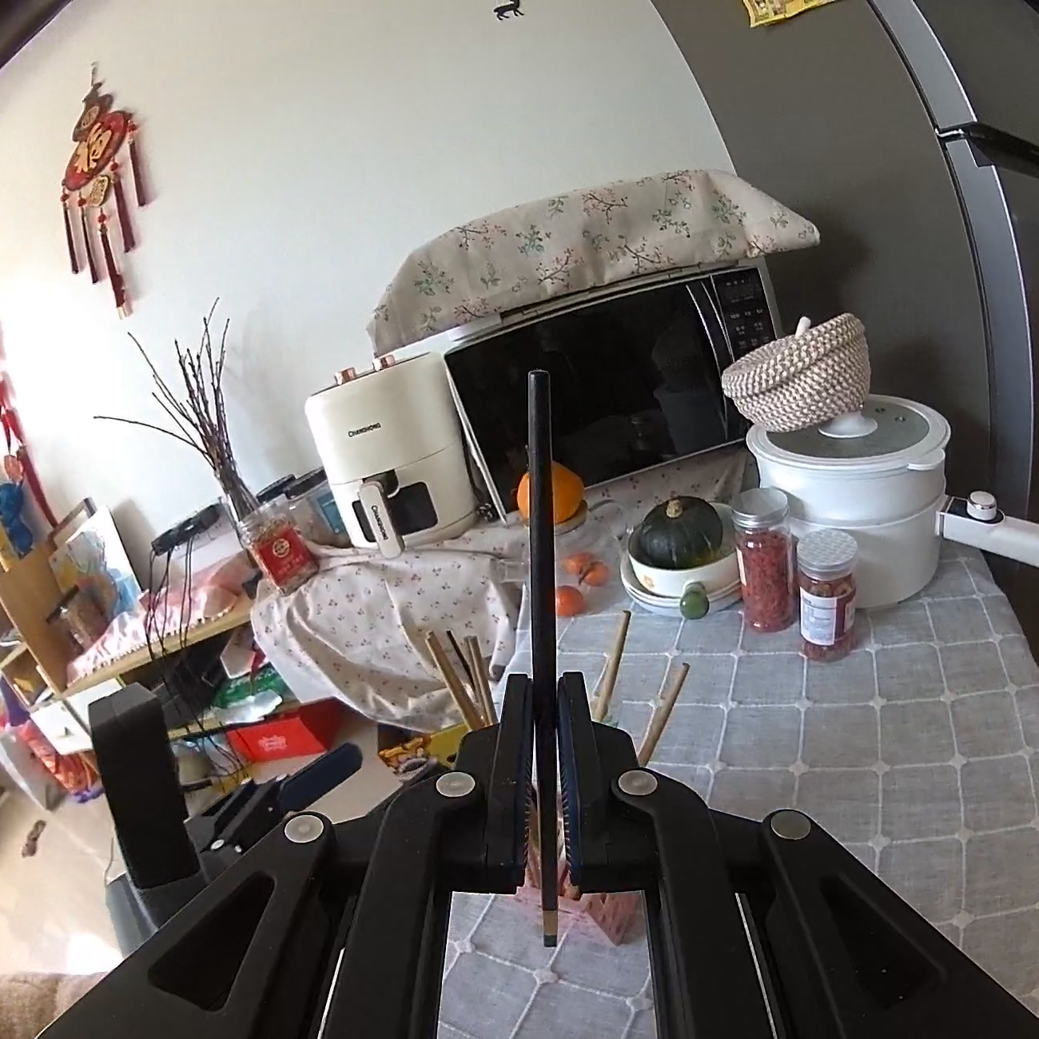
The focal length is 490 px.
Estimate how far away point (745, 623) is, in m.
0.514
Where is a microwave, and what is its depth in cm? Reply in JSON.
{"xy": [634, 355], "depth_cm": 59.6}
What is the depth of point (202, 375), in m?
0.809
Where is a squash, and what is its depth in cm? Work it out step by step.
Pixel: (679, 535)
Opposite edges: (678, 497), (678, 569)
Size in the image = 569 - 497 = 72 px
Real size ≈ 8.5 cm
Depth = focal length × real size / size in the image = 490 × 8.5 / 72 = 57.8 cm
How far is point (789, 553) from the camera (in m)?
0.450
